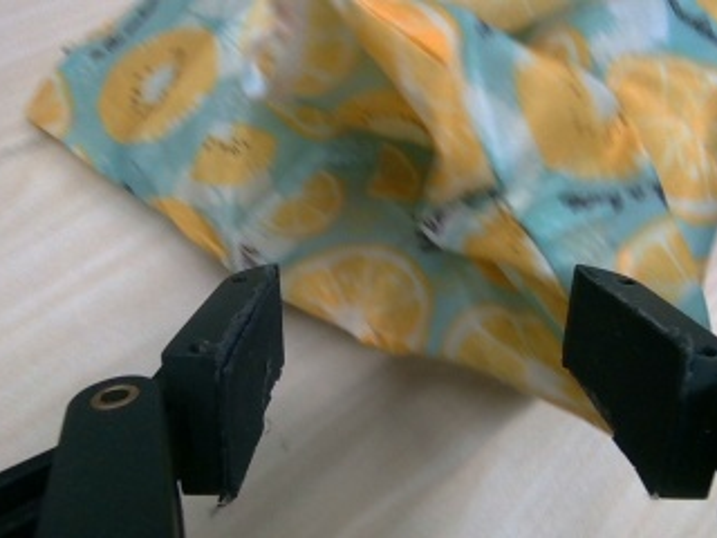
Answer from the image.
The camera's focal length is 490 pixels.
**Question:** How far are the fruit-print bag @ x=447, y=158 and the spot at x=142, y=279 from each other, in cm? Return JSON.
**Answer:** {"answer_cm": 11.5}

**Question:** Estimate the camera's range to the fruit-print bag @ x=447, y=158. [cm] Return JSON.
**Answer:** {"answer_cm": 10.7}

**Question:** How far back from the lens is the spot at x=637, y=274, in cm? Return JSON.
**Answer:** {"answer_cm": 9.4}

**Question:** camera to the spot at x=653, y=341 distance pls
[cm] Return JSON.
**Answer:** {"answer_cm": 7.2}

**Question:** farther from camera: the spot at x=142, y=279 than the spot at x=700, y=440? Return JSON.
**Answer:** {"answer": true}

**Question:** Determine whether the spot at x=572, y=492 is positioned at a distance of less than 30 centimeters from the camera. Return JSON.
**Answer:** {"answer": true}

**Question:** Please estimate how far the spot at x=572, y=492 lies from the spot at x=700, y=440. [cm] Return JSON.
**Answer:** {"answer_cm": 9.8}

